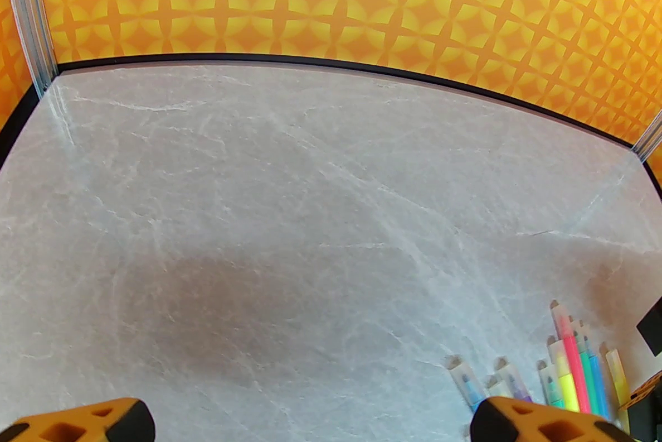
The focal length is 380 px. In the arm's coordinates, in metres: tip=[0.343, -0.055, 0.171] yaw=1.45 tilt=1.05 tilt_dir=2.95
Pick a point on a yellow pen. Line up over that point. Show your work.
Yellow pen: at (556, 349)
Where the gripper would land: (257, 431)
Gap right in the picture ≈ 0.274 m
Gap up in the picture ≈ 0.041 m
Picture right, in the arm's axes = (cos(yaw), sin(yaw)) = (cos(1.45), sin(1.45)) = (0.121, 0.993)
Picture up, in the arm's axes = (-sin(yaw), cos(yaw)) = (-0.993, 0.121)
Move = gap right × picture right + gap up × picture up = 0.274 × (0.121, 0.993) + 0.041 × (-0.993, 0.121) = (-0.008, 0.277) m
Goal = tip + move = (0.343, -0.055) + (-0.008, 0.277) = (0.335, 0.222) m
Length of the move = √((-0.008)² + 0.277²) = 0.277 m
Lined up already (within 0.02 m)? 0.277 ≥ 0.02, so no
